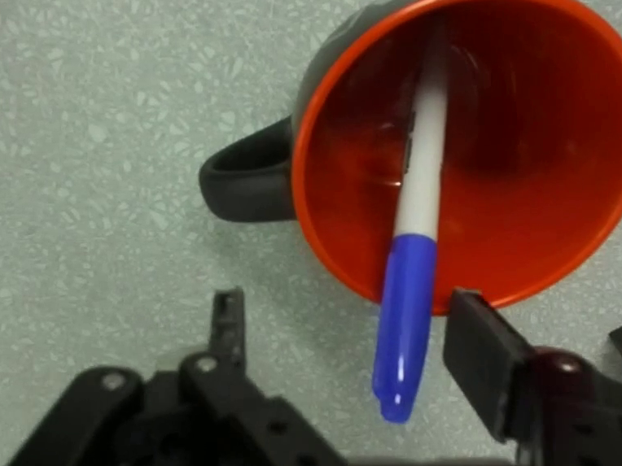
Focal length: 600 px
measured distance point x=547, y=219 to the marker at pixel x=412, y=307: 55 millimetres
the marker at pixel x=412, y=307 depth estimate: 162 millimetres
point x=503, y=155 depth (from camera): 212 millimetres
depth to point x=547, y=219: 188 millimetres
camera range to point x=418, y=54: 213 millimetres
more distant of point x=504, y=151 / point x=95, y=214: point x=95, y=214
